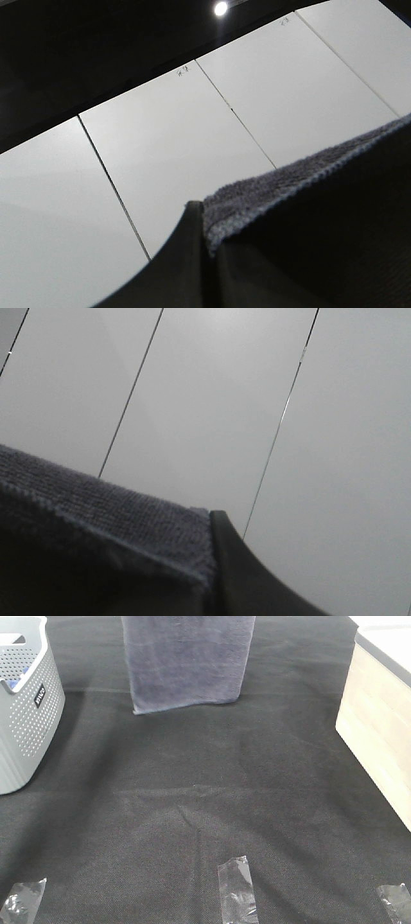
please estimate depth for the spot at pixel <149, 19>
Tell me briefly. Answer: The camera is 223.7 centimetres from the spot at pixel <149, 19>.
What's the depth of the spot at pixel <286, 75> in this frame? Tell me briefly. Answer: I'd estimate 103.1 centimetres.
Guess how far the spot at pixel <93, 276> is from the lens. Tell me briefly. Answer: Around 80.3 centimetres.
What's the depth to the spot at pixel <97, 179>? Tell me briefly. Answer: 89.5 centimetres.
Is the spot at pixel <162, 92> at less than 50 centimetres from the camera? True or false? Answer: false
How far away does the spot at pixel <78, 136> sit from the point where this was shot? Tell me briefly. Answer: It's about 94.4 centimetres away.
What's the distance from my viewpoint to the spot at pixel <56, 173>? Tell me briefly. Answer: The camera is 89.9 centimetres from the spot at pixel <56, 173>.
